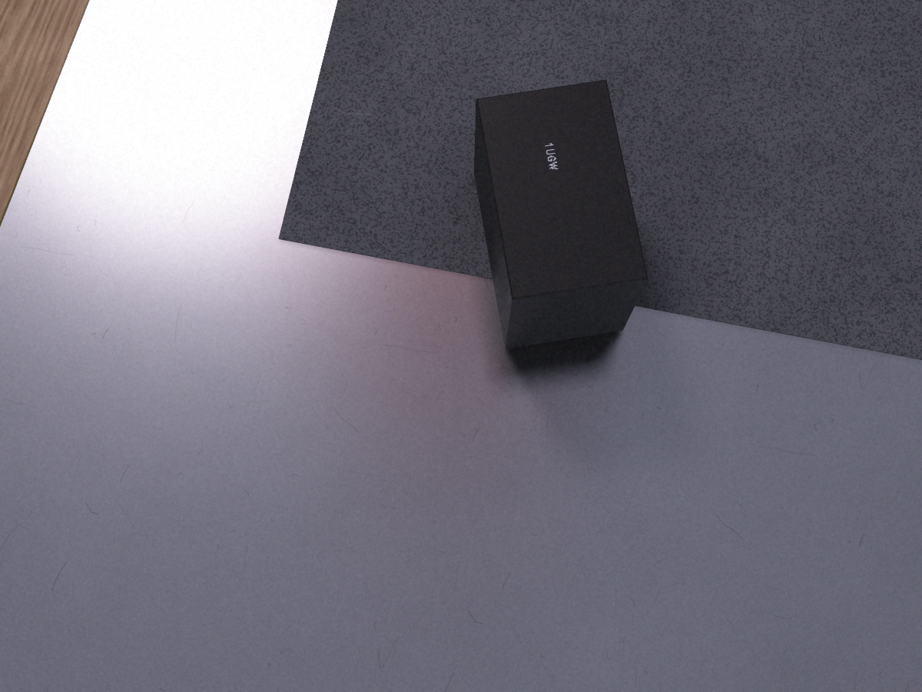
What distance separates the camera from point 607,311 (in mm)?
571

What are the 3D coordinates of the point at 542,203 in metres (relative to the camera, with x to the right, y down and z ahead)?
(0.036, -0.063, 0.538)

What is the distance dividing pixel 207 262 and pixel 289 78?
0.111 meters

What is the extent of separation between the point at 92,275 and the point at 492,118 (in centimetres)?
22.6

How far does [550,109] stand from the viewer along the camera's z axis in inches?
21.62

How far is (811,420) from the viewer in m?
0.603

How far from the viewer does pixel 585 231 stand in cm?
53.4

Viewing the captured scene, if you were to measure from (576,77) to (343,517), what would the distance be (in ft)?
0.864

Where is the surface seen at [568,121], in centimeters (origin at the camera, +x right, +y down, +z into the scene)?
(4.9, -10.2, 54.8)

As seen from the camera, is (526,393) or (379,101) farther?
(379,101)

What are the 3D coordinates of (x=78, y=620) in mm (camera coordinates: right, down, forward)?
(-183, 131, 578)

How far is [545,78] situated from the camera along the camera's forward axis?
25.53 inches

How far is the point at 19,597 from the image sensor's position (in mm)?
581

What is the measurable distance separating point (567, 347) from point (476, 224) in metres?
0.080

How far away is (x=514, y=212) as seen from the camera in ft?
1.760

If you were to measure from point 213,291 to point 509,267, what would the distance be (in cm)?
17.3

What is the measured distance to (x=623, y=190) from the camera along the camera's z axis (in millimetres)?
539

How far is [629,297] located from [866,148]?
180 mm

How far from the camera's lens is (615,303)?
560 mm
